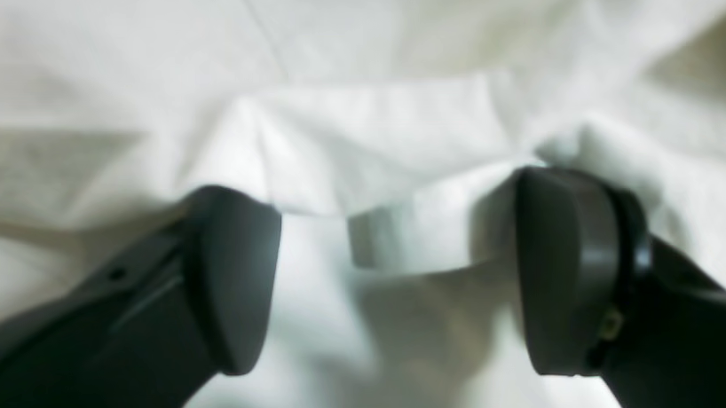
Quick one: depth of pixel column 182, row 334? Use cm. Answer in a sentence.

Pixel column 182, row 334 appears at a camera distance of 8.1 cm.

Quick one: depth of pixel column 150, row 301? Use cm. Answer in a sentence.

Pixel column 150, row 301 appears at a camera distance of 7.4 cm.

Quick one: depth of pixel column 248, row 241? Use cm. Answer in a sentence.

Pixel column 248, row 241 appears at a camera distance of 9.4 cm.

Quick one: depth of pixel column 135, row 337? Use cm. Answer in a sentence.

Pixel column 135, row 337 appears at a camera distance of 7.2 cm.

